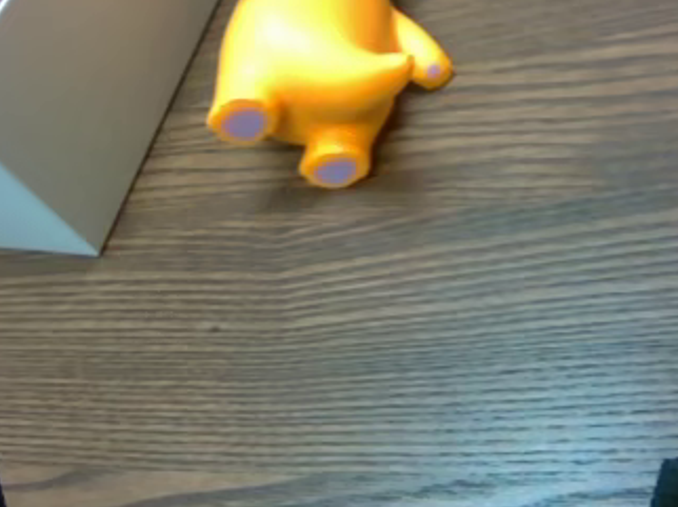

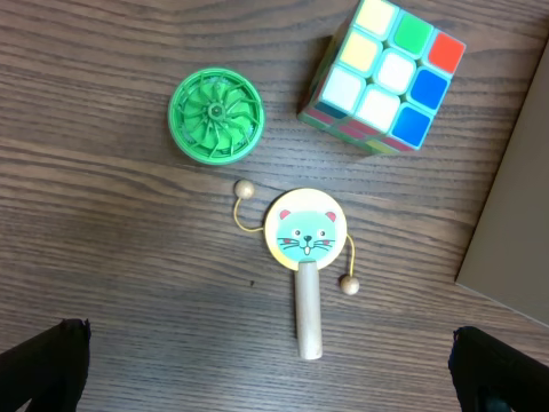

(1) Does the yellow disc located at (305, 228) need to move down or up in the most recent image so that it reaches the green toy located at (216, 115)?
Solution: Up.
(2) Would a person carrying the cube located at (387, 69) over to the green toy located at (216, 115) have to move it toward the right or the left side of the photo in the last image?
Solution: Left.
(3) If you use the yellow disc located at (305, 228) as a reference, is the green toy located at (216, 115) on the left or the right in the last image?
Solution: Left.
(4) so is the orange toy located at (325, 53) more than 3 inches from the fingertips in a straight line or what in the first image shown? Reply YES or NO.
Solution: YES.
